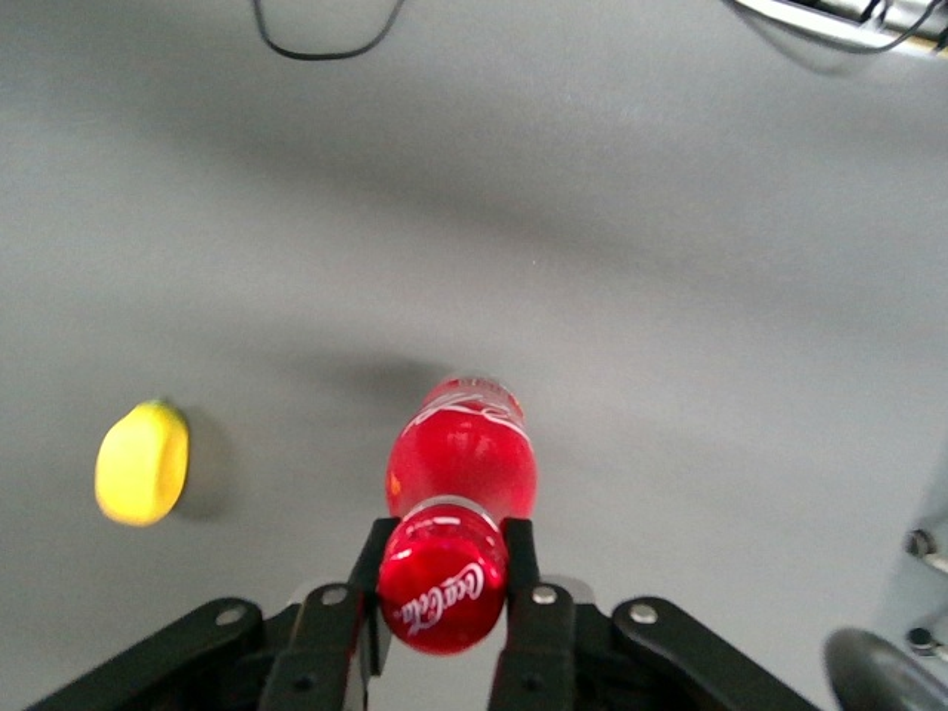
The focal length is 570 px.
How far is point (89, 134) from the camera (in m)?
0.388
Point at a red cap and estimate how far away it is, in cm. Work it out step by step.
Location: (442, 573)
Edges: (436, 654), (450, 496)
Apparent size = √((450 − 436)² + (654 − 496)²) = 159 px
Physical size ≈ 3.2 cm
Depth = focal length × physical size ÷ apparent size = 570 × 3.2 ÷ 159 = 11.5 cm
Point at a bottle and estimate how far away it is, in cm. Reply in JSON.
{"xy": [462, 467], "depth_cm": 16.4}
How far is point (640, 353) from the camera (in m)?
0.418
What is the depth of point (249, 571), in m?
0.439
